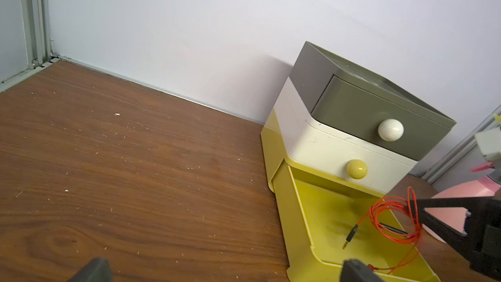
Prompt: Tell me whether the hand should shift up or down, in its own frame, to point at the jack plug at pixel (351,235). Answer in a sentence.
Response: For pointing at the jack plug at pixel (351,235), the required vertical shift in the gripper frame is down.

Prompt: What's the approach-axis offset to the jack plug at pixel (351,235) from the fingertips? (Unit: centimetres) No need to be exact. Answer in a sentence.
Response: In the pointing direction, the distance still to close between the jaws and the jack plug at pixel (351,235) is 19 cm.

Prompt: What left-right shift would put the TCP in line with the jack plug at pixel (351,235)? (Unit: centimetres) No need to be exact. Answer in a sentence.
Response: Laterally, the jack plug at pixel (351,235) lies away from the gripper tips by 19 cm right.

